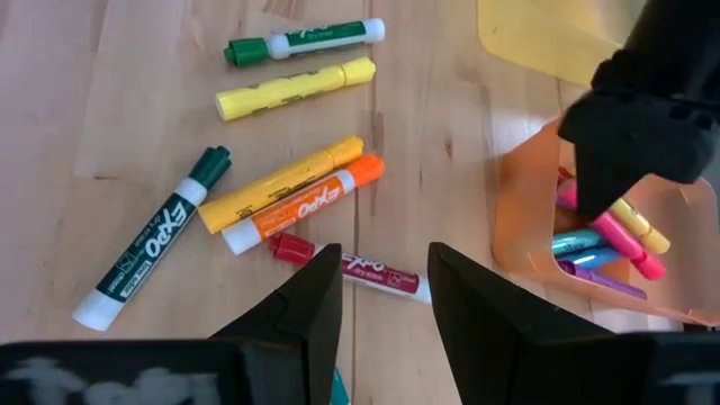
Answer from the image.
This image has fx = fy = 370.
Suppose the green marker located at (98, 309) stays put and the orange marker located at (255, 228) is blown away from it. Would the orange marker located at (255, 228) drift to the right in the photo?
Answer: Yes.
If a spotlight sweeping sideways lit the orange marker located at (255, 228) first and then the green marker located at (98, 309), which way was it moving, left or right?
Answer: Left.
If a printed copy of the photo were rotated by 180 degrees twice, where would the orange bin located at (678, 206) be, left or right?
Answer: Right.
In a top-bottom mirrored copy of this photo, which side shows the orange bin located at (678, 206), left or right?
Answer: Right.
